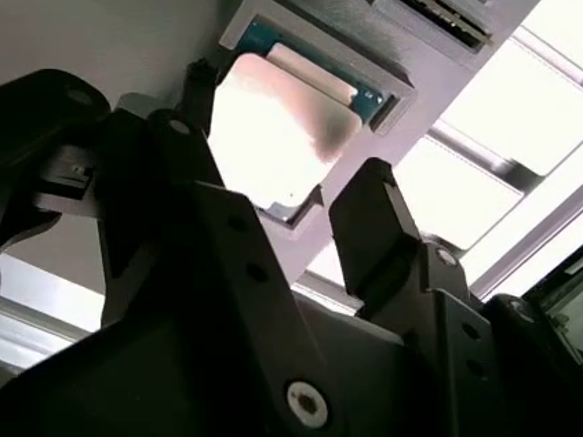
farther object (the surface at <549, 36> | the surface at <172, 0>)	The surface at <549, 36>
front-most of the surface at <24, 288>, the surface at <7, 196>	The surface at <7, 196>
